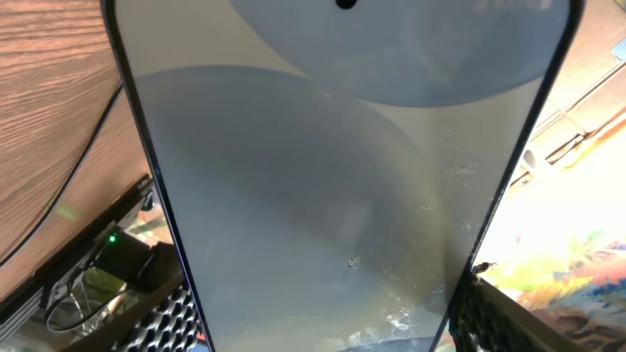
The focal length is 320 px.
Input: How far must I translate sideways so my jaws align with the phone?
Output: 5 mm to the right
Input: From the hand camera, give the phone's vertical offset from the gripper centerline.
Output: 56 mm up
